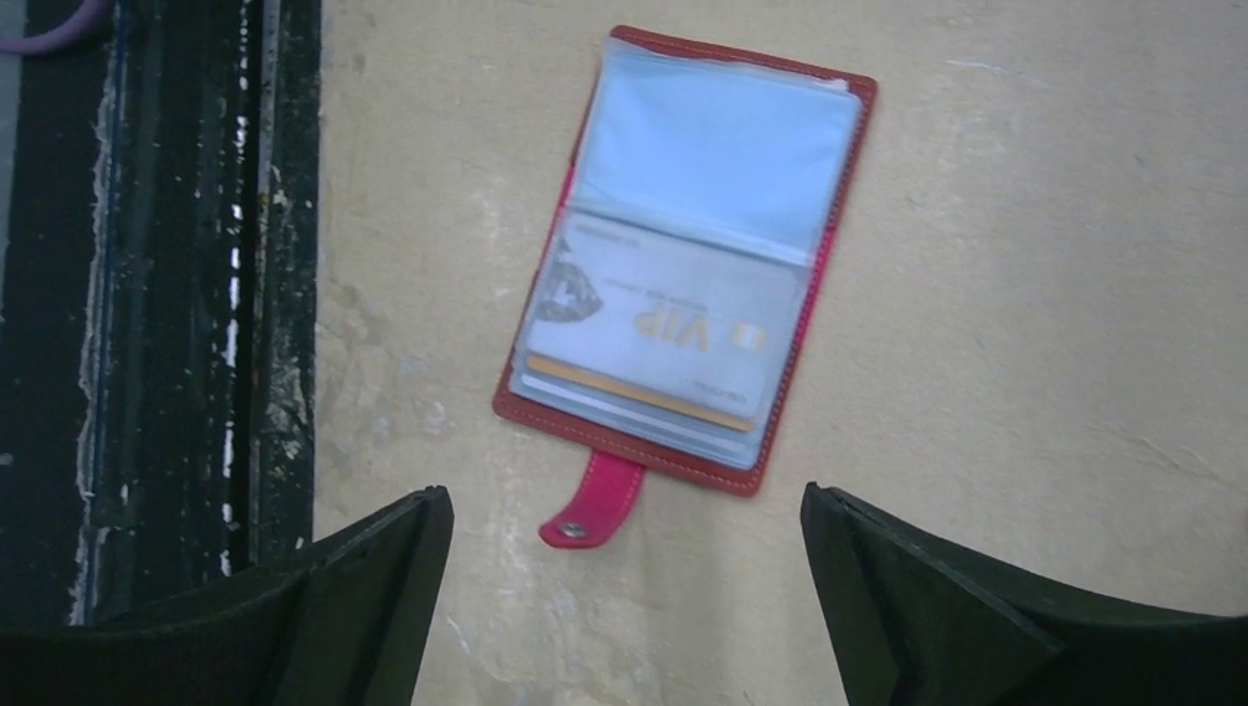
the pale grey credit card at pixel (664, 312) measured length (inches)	3.7
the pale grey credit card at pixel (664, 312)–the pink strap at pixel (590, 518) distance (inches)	3.0
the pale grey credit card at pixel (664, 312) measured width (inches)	2.4
